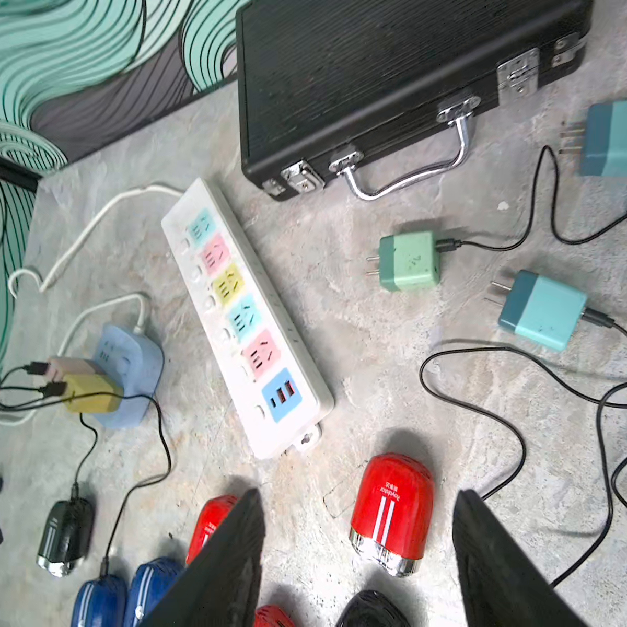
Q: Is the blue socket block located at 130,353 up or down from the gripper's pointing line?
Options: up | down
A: down
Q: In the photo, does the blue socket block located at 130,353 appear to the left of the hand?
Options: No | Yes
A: Yes
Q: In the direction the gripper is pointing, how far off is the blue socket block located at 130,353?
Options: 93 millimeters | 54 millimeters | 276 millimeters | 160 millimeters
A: 276 millimeters
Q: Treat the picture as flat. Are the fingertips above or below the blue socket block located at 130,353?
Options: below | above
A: below
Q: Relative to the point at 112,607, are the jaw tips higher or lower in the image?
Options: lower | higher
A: higher
